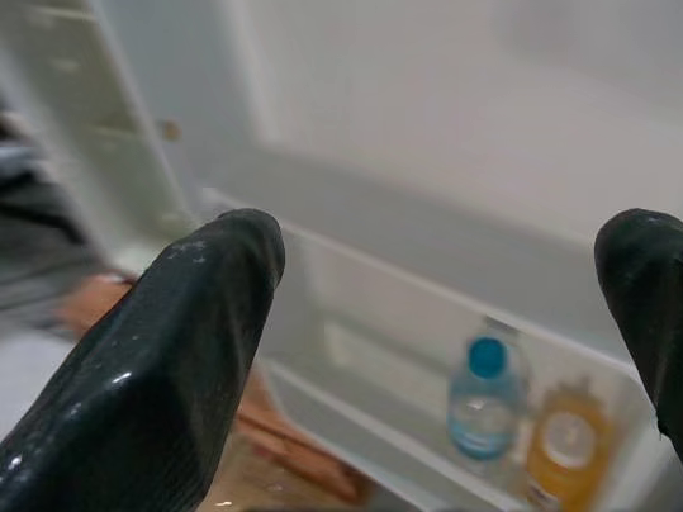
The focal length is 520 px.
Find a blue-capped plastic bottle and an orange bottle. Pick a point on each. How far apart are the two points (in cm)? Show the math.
Blue-capped plastic bottle: pixel (485, 392), depth ≈ 41.9 cm
Orange bottle: pixel (570, 448), depth ≈ 38.7 cm
Offset across the image ≈ 6.7 cm
Depth offset = 41.9 − 38.7 = 3.2 cm
Total distance = √(offset across the image² + depth offset²) = √(6.7² + 3.2²) = 7.4 cm
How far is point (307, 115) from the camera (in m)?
0.383
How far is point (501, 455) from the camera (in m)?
0.454
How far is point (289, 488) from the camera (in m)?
0.843
